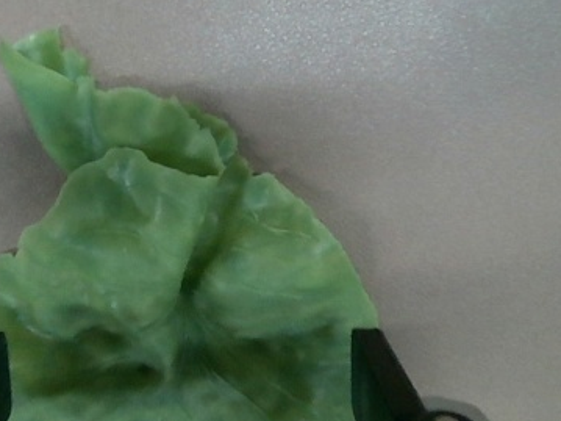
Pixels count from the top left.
Find the gripper-frame vertical offset from the pointing axis to the lettuce at (180, 305).

9 mm up

